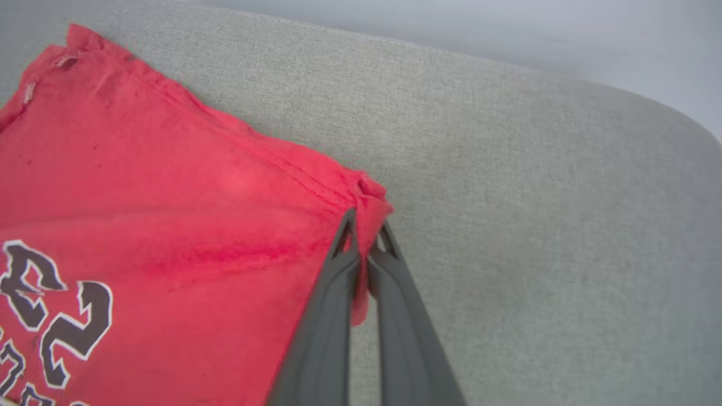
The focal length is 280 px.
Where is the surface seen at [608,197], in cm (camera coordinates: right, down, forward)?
(21.0, -0.1, 22.5)

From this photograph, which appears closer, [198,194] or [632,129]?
[198,194]

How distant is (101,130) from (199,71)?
0.088 meters

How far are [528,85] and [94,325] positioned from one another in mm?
384

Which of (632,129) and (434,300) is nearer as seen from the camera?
(434,300)

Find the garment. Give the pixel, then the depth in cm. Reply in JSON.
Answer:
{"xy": [168, 186], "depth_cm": 19.9}

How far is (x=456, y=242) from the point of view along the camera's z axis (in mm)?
206

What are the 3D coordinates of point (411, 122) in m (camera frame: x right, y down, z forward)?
(0.042, -0.062, 0.226)

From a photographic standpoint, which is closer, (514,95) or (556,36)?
(514,95)

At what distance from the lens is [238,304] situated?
17.7cm

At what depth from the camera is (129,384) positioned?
160 millimetres

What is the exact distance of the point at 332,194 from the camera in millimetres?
193

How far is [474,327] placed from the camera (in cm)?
19.6

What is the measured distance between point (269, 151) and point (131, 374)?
0.551 ft

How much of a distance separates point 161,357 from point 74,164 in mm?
157

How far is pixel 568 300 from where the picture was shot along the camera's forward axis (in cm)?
20.4

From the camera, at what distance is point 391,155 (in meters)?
0.217

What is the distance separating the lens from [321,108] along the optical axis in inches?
8.85
